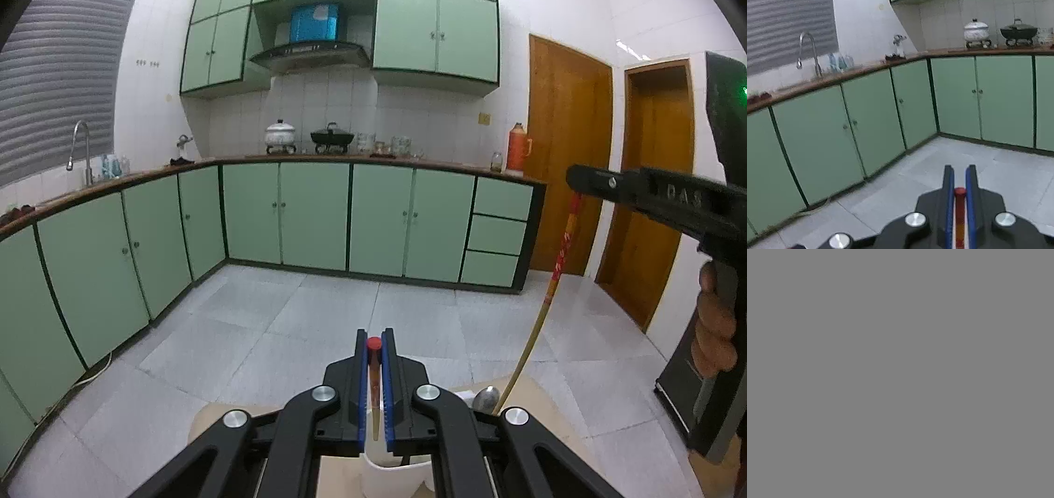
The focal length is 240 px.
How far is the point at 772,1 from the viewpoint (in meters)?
1.62

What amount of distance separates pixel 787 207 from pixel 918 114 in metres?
1.31

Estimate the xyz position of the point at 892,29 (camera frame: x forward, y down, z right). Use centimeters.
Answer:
(245.0, -99.4, -12.1)

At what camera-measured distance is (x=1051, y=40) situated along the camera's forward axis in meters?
1.35

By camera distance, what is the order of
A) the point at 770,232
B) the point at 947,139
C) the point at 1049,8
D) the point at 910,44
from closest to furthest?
the point at 770,232 → the point at 1049,8 → the point at 947,139 → the point at 910,44

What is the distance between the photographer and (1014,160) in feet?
5.40

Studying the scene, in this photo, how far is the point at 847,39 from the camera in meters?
2.14

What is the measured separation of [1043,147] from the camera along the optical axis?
1.56m

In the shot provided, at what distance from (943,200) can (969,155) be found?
1.88 m

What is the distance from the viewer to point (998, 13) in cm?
194.8

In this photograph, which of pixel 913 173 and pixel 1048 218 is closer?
pixel 1048 218

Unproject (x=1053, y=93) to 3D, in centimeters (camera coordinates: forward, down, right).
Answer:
(136.3, -20.7, 99.6)

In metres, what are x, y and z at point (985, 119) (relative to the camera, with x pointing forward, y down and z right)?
(1.869, -0.038, 0.681)

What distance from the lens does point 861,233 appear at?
4.245 feet

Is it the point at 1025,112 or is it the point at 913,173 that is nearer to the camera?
the point at 1025,112

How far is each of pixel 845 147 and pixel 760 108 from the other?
637 millimetres

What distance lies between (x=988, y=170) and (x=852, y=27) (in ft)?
5.70

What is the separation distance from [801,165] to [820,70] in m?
0.80

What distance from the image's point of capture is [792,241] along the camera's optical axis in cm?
129.1

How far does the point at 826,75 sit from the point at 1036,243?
1.97m

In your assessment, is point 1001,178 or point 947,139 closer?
point 1001,178

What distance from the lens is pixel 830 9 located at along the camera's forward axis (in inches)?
77.56

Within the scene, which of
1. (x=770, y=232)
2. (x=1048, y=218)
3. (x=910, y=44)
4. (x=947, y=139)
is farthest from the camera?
(x=910, y=44)
